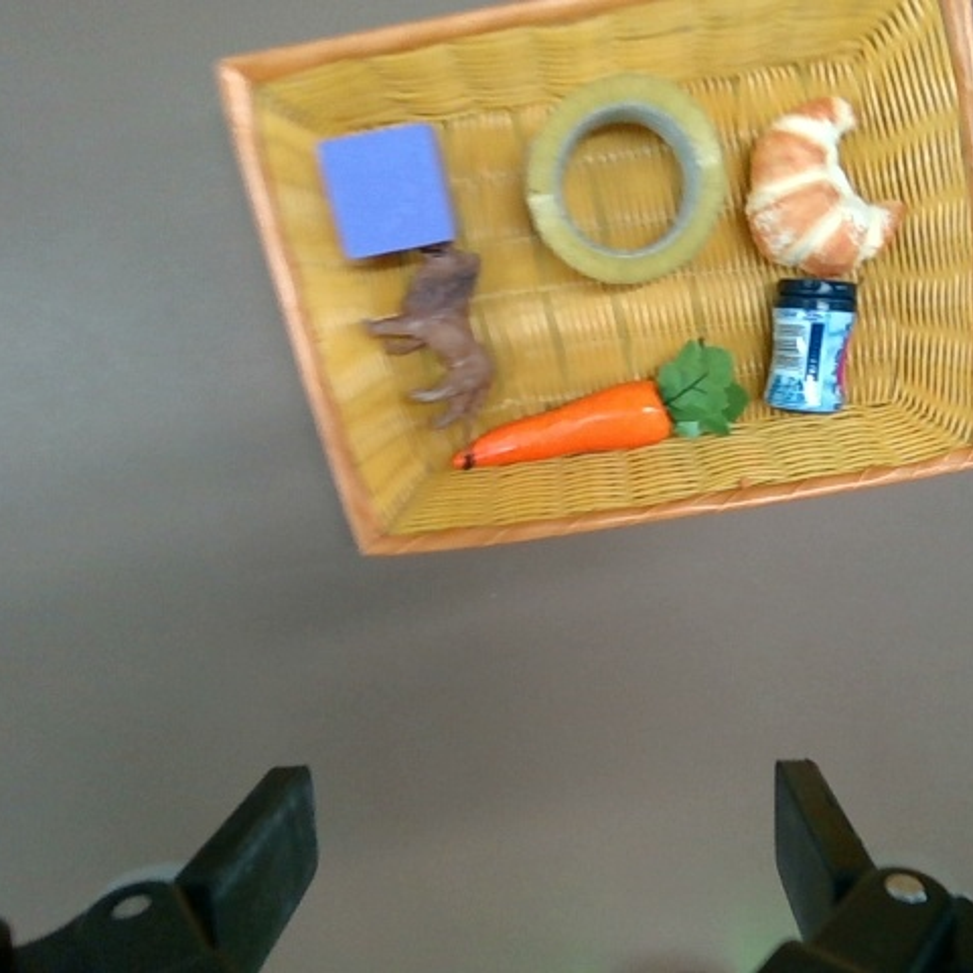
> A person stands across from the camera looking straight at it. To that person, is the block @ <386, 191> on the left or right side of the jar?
right
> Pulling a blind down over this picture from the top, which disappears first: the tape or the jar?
the tape
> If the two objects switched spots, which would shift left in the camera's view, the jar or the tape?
the jar
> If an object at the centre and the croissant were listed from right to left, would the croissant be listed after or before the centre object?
before
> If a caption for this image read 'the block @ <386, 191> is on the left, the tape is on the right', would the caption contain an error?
no
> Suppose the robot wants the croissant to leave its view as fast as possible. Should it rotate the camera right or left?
left
